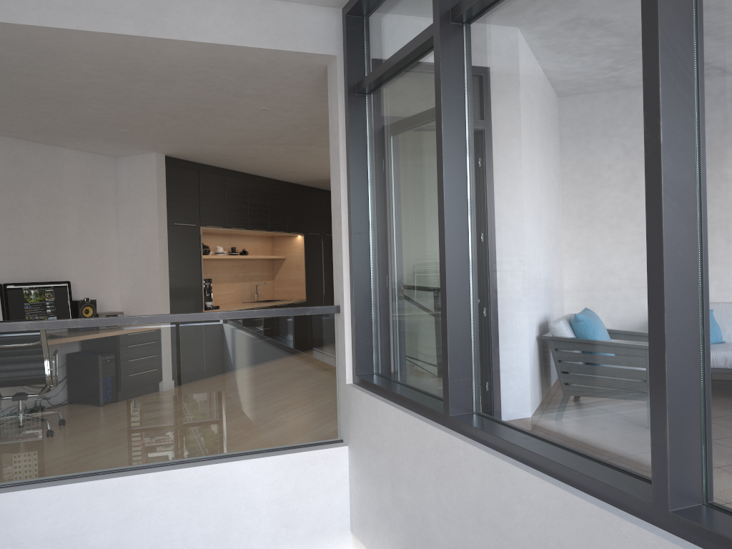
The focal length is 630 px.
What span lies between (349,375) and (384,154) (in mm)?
1417

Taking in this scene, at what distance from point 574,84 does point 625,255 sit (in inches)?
25.4

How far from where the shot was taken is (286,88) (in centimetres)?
476

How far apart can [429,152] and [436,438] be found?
4.68 feet

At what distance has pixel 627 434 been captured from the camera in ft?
6.68

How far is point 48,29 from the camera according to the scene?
3482 millimetres

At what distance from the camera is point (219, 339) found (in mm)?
3878

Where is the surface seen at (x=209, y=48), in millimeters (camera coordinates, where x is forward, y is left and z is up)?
(3857, 950, 1372)

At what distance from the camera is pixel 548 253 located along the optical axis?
7.82ft

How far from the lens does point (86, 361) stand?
361 cm

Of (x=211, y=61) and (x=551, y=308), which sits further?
(x=211, y=61)

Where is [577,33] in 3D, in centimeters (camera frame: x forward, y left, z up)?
(220, -73, 84)

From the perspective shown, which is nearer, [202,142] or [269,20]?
[269,20]

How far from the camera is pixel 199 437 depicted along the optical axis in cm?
384

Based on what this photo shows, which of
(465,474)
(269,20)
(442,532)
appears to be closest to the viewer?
(465,474)

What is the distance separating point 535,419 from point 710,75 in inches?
54.3

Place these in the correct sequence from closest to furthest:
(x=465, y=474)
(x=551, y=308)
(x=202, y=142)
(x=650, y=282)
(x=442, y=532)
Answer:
(x=650, y=282) < (x=551, y=308) < (x=465, y=474) < (x=442, y=532) < (x=202, y=142)

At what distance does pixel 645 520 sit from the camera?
1.81 meters

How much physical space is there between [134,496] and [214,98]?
2.98 m

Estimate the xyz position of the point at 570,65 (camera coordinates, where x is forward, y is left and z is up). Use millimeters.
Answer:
(2236, -722, 738)

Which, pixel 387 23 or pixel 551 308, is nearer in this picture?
pixel 551 308

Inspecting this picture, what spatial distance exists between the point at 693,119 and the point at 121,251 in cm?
676

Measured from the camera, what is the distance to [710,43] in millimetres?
1709
